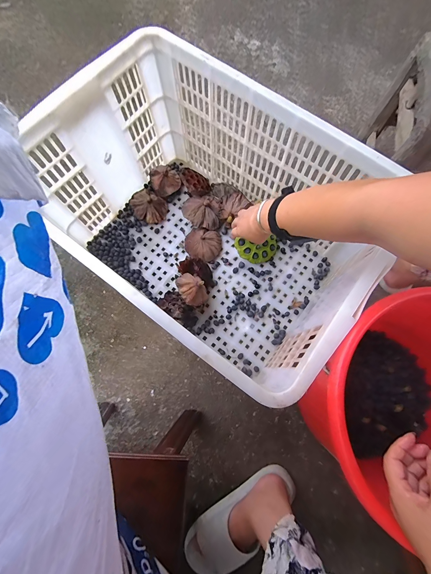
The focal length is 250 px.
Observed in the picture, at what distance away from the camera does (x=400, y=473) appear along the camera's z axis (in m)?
0.268

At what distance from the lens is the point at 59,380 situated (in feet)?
0.405

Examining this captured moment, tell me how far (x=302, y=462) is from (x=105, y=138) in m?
0.813

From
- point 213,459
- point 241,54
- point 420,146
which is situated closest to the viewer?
point 420,146

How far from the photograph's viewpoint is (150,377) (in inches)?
23.41

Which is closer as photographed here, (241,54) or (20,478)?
(20,478)

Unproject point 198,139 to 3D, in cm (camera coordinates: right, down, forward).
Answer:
(-4.0, -36.1, 64.4)

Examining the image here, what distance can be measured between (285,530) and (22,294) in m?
0.528

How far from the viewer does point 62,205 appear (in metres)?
0.561

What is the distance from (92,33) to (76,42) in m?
0.075

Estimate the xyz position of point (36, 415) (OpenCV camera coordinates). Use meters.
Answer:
(-0.074, 0.054, 0.105)

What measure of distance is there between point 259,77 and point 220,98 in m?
0.521

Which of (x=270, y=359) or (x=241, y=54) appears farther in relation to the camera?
(x=241, y=54)

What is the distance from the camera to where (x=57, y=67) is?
0.881 meters

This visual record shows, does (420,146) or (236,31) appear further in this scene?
(236,31)

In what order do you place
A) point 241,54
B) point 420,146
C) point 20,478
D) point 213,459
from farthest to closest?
point 241,54 → point 213,459 → point 420,146 → point 20,478

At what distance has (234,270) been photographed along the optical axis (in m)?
0.648

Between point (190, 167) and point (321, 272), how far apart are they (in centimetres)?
47.8

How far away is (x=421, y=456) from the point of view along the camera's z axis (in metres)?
0.285

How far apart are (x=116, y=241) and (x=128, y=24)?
878mm

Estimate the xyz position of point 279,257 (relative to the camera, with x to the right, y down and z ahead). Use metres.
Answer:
(0.169, -0.075, 0.660)

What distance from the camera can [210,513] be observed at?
48.3 centimetres

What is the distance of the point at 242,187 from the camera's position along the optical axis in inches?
26.44
